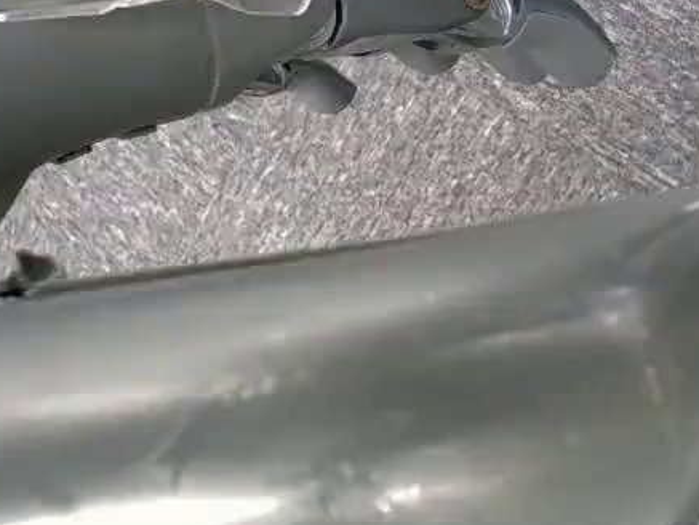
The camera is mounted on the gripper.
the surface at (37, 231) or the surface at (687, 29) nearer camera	The surface at (687, 29)
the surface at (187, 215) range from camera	36.6 inches
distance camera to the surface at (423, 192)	29.6 inches
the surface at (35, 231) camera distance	42.6 inches
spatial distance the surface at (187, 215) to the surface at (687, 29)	25.1 inches
